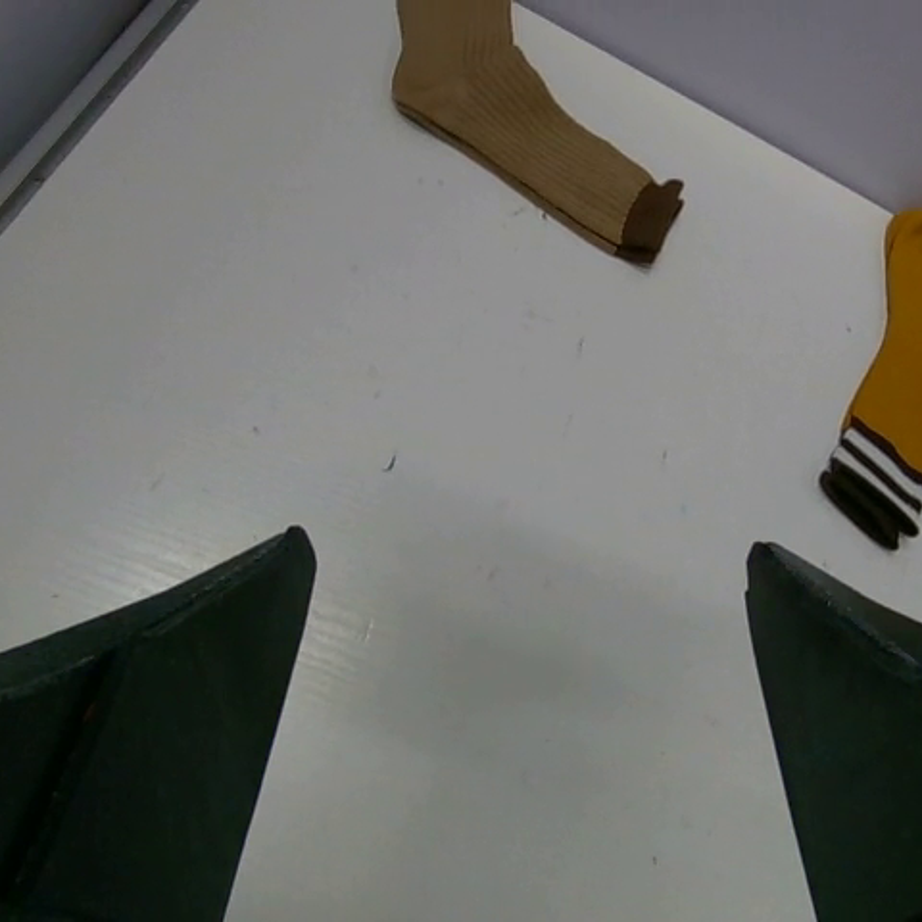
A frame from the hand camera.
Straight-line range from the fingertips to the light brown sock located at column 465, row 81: 17.1 inches.
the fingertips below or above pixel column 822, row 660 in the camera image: Above.
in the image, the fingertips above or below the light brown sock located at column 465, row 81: Below.
